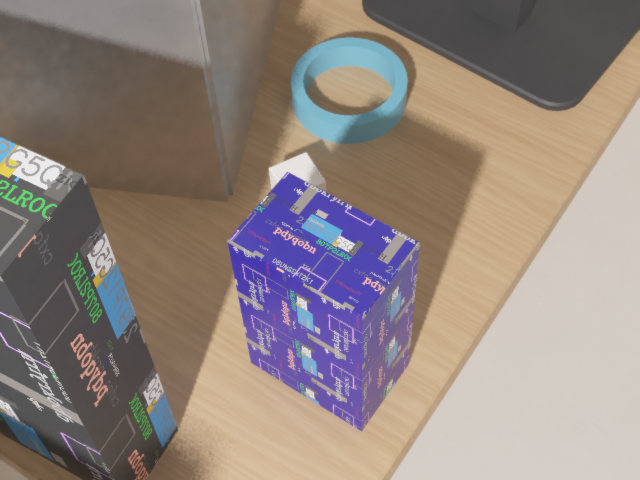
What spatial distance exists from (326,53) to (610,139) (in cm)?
24.9

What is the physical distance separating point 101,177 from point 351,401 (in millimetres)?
284

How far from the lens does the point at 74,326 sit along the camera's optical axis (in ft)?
1.693

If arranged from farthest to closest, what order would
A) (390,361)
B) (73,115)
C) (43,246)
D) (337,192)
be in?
(337,192), (73,115), (390,361), (43,246)

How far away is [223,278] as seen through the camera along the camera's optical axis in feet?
2.554

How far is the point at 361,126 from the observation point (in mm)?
828

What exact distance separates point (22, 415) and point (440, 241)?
1.096 ft

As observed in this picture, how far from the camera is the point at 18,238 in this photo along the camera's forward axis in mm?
448

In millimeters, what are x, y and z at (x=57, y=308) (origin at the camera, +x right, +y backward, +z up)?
(-125, -493, -33)

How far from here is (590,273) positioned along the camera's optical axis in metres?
1.678

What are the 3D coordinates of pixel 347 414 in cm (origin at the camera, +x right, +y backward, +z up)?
(1.9, -69.9, -11.8)

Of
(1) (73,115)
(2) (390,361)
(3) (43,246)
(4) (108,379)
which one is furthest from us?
(1) (73,115)

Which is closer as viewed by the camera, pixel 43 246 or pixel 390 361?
pixel 43 246

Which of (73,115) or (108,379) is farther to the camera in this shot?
(73,115)

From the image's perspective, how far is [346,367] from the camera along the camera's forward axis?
639 millimetres

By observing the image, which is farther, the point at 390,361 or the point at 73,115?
the point at 73,115

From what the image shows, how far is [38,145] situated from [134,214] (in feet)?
0.295

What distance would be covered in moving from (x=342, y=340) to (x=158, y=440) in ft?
0.521

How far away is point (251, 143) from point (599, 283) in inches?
38.38

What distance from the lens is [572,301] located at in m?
1.651

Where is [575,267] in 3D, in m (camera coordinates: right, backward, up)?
(0.417, -1.686, -0.045)

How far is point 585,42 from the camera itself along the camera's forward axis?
886mm

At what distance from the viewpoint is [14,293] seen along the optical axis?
0.454 meters
